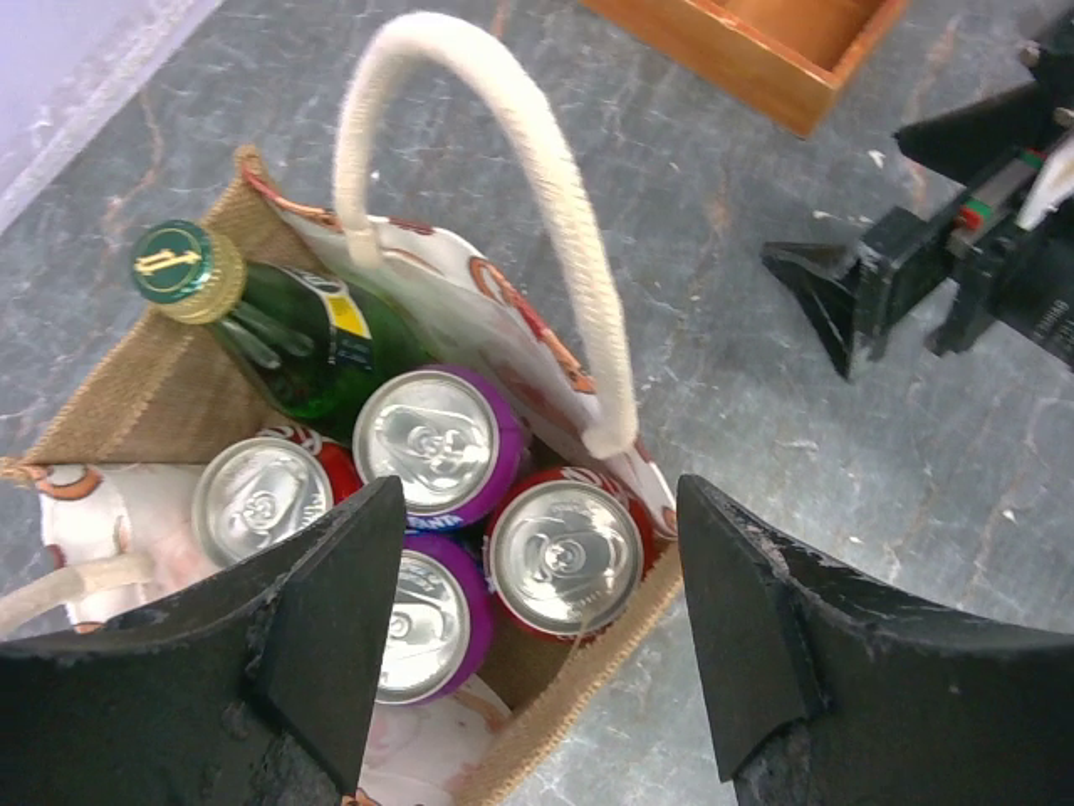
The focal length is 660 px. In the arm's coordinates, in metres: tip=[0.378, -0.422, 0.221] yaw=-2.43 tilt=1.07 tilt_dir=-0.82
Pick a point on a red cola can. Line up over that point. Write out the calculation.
Red cola can: pixel (568, 538)
Where the gripper would land: (561, 502)
Error right in the picture: about 0.002 m
Error up in the picture: about -0.013 m
Picture right, in the arm's axes = (cos(yaw), sin(yaw)) = (cos(-2.43), sin(-2.43)) = (-0.757, -0.653)
Picture up, in the arm's axes = (-sin(yaw), cos(yaw)) = (0.653, -0.757)
Move = error right * picture right + error up * picture up = 0.002 * (-0.757, -0.653) + (-0.013) * (0.653, -0.757) = (-0.010, 0.009) m
Target = tip + move = (0.378, -0.422) + (-0.010, 0.009) = (0.368, -0.413) m
Length of the move = sqrt((-0.010)^2 + 0.009^2) = 0.013 m
Lined up already (within 0.02 m)? 0.013 < 0.02, so yes
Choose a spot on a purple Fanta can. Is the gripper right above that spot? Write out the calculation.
Purple Fanta can: pixel (442, 612)
Where the gripper would land: (561, 502)
Error right in the picture: about -0.043 m
Error up in the picture: about -0.038 m
Picture right, in the arm's axes = (cos(yaw), sin(yaw)) = (cos(-2.43), sin(-2.43)) = (-0.757, -0.653)
Picture up, in the arm's axes = (-sin(yaw), cos(yaw)) = (0.653, -0.757)
Move = error right * picture right + error up * picture up = -0.043 * (-0.757, -0.653) + (-0.038) * (0.653, -0.757) = (0.008, 0.057) m
Target = tip + move = (0.378, -0.422) + (0.008, 0.057) = (0.386, -0.365) m
Length of the move = sqrt(0.008^2 + 0.057^2) = 0.058 m
Lined up (within 0.02 m)? 0.058 >= 0.02, so no
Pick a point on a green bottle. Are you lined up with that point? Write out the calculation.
Green bottle: pixel (311, 336)
Where the gripper would land: (561, 502)
Error right in the picture: about -0.087 m
Error up in the picture: about 0.059 m
Picture right, in the arm's axes = (cos(yaw), sin(yaw)) = (cos(-2.43), sin(-2.43)) = (-0.757, -0.653)
Picture up, in the arm's axes = (-sin(yaw), cos(yaw)) = (0.653, -0.757)
Move = error right * picture right + error up * picture up = -0.087 * (-0.757, -0.653) + 0.059 * (0.653, -0.757) = (0.104, 0.012) m
Target = tip + move = (0.378, -0.422) + (0.104, 0.012) = (0.482, -0.410) m
Length of the move = sqrt(0.104^2 + 0.012^2) = 0.105 m
Lined up (within 0.02 m)? 0.105 >= 0.02, so no
